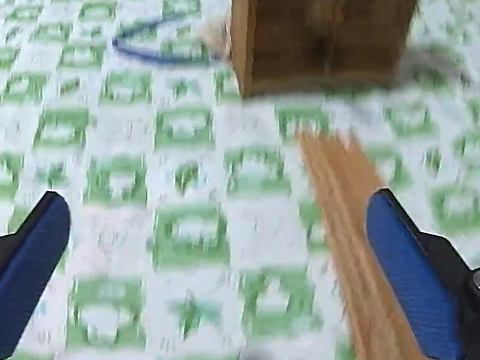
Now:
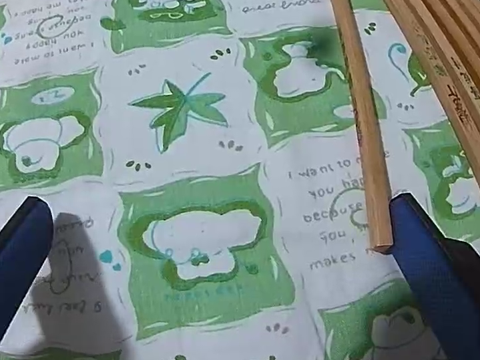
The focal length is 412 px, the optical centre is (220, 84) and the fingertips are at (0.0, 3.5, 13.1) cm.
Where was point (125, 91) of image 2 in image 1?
[161, 295]
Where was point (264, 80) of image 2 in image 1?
[250, 301]
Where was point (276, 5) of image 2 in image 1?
[264, 247]
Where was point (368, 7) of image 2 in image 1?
[325, 253]
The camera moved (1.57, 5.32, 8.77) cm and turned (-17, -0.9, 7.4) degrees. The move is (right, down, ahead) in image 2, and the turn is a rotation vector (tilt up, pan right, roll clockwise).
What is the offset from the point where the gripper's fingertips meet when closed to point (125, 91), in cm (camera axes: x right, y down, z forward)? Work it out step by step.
In image 1: (161, 295)
Lens distortion: too large to triangulate
Depth by eye ≈ 14.0 cm
Right of the camera = (x - centre x) · depth / focal length = (125 - 220) · 14.0 / 412 = -3.2 cm
Down from the camera = (y - centre y) · depth / focal length = (91 - 84) · 14.0 / 412 = 0.2 cm
Offset = (right, down, depth) - fingertips = (-3.2, 0.2, 14.0) - (0.0, 3.5, 13.1) = (-3.2, -3.3, 0.9) cm
If I closed now, would that point be between the fingertips? no
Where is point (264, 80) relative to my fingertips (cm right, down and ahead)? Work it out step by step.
In image 1: (250, 301)
Lens distortion: too large to triangulate
Depth by eye ≈ 14.0 cm
Right of the camera = (x - centre x) · depth / focal length = (264 - 220) · 14.0 / 412 = 1.5 cm
Down from the camera = (y - centre y) · depth / focal length = (80 - 84) · 14.0 / 412 = -0.1 cm
Offset = (right, down, depth) - fingertips = (1.5, -0.1, 14.0) - (0.0, 3.5, 13.1) = (1.5, -3.6, 0.9) cm
If I closed now, would that point be between the fingertips? no
